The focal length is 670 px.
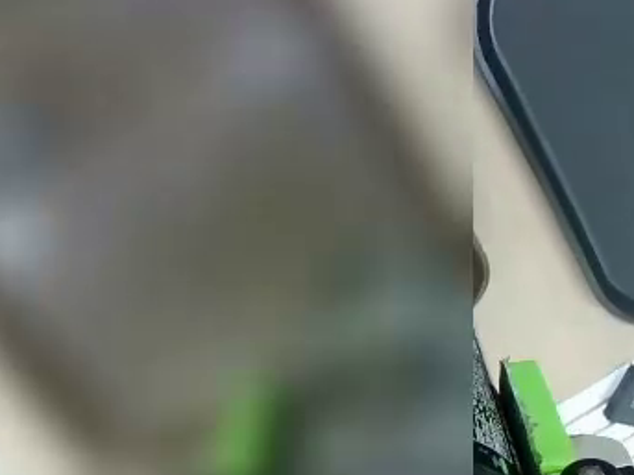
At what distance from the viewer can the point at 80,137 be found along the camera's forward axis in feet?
1.17

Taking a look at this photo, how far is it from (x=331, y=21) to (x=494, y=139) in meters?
0.11

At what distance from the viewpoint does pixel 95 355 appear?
40.6 cm

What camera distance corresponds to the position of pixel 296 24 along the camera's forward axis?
0.34 metres

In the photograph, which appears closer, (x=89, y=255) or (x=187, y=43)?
(x=187, y=43)

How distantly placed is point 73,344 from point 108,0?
0.21 metres

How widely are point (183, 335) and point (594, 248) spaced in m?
0.25

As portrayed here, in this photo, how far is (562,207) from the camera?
0.37m

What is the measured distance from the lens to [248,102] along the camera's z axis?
35.1cm

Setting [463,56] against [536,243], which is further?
[536,243]

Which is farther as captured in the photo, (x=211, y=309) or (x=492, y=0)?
(x=211, y=309)

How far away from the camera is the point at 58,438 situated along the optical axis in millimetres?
431

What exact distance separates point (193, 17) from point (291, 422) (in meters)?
0.27

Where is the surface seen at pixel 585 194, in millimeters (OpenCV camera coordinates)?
(156, -24, 370)

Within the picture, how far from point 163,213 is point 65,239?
2.52 inches

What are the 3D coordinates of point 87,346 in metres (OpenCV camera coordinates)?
(-0.145, 0.069, 0.404)

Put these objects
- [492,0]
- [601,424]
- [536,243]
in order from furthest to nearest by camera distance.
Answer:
[601,424] > [536,243] > [492,0]

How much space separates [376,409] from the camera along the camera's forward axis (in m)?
0.12

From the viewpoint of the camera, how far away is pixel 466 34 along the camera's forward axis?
0.34 m

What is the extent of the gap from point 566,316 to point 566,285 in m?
0.02

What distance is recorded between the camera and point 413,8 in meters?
0.34

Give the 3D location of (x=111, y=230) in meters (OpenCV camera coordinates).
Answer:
(-0.119, -0.003, 0.376)

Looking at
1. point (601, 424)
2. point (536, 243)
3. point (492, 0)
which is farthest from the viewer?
point (601, 424)
